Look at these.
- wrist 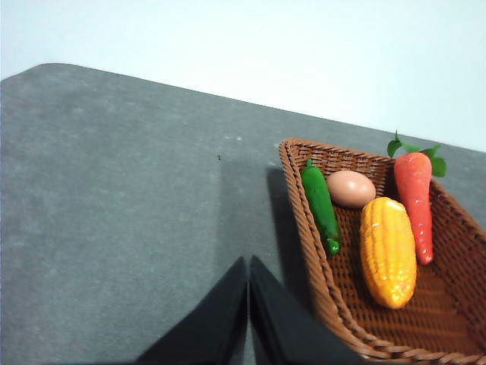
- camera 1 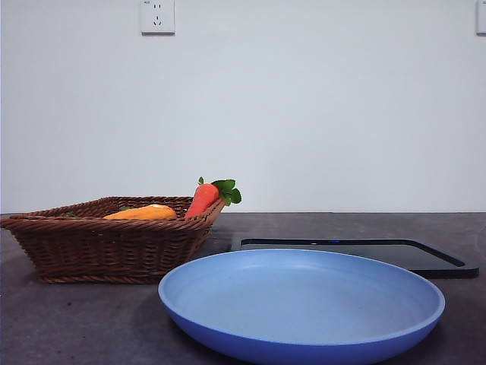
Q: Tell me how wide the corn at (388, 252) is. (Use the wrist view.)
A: About 46 millimetres
